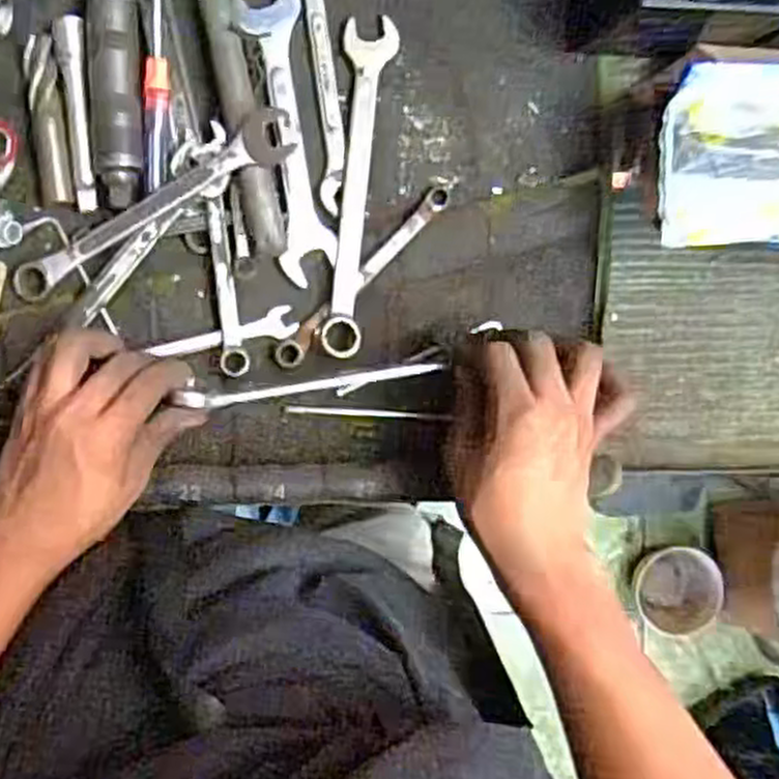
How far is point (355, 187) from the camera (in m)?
0.547
